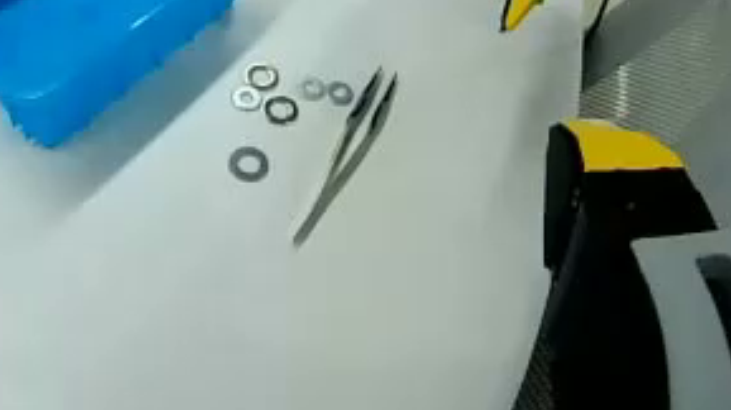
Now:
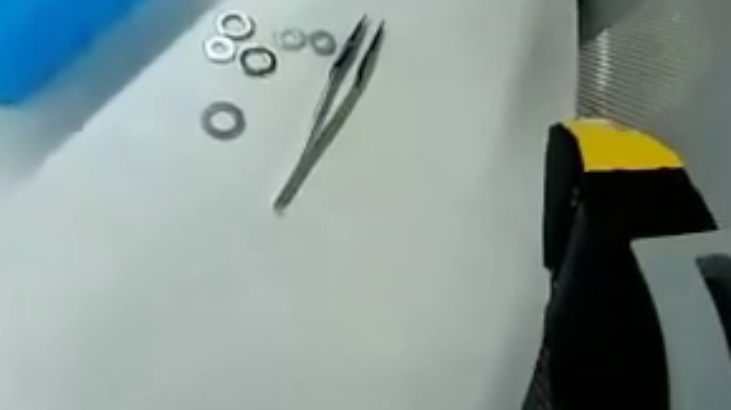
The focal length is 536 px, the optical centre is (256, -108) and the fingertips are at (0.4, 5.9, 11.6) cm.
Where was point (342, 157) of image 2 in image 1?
[356, 197]
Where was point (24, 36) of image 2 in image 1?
[68, 86]
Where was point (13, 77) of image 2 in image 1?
[58, 123]
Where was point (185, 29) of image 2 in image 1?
[215, 79]
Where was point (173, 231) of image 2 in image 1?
[202, 261]
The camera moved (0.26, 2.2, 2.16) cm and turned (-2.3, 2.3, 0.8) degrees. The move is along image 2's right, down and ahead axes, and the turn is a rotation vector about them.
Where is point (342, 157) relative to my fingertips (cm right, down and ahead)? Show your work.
Match in image 1: (356, 197)
Lens distortion: too large to triangulate
Estimated depth ≈ 20.8 cm
Right of the camera ≈ 3.7 cm
Down from the camera ≈ 11.4 cm
Offset = (right, down, depth) - fingertips = (3.7, 11.4, 20.8) - (0.4, 5.9, 11.6) = (3.3, 5.5, 9.2) cm
Would closing now pinch that exact spot? no
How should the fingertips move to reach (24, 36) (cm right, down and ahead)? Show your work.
Match in image 1: (68, 86)
Lens distortion: too large to triangulate
Estimated depth ≈ 18.8 cm
Right of the camera ≈ -9.0 cm
Down from the camera ≈ 5.6 cm
Offset = (right, down, depth) - fingertips = (-9.0, 5.6, 18.8) - (0.4, 5.9, 11.6) = (-9.4, -0.3, 7.2) cm
Would closing now pinch that exact spot? no
